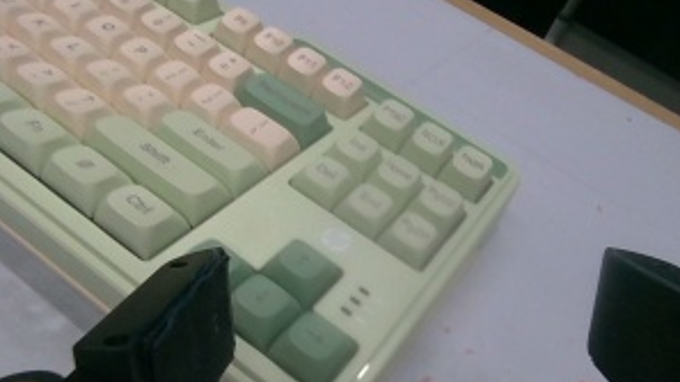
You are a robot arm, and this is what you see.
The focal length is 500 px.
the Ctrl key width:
2.3 cm
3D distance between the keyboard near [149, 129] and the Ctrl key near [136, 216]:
4.6 cm
